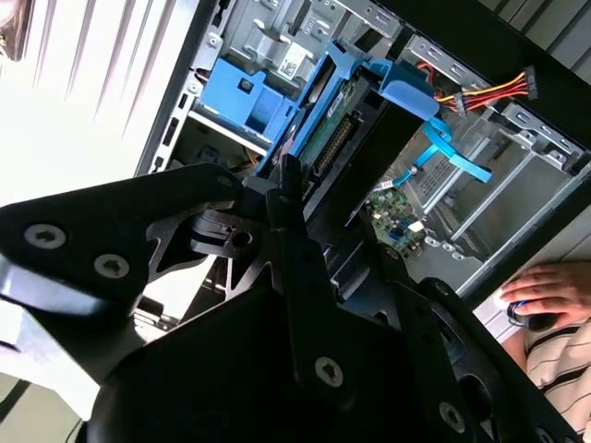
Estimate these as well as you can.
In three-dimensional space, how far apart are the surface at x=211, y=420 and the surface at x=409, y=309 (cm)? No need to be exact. 6 cm
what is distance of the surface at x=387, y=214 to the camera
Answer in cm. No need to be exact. 50 cm
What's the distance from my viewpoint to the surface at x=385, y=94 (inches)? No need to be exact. 5 in
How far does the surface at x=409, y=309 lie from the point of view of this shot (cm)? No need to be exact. 9 cm
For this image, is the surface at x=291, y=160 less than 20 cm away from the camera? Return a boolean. True
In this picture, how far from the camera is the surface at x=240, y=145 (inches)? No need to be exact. 19 in
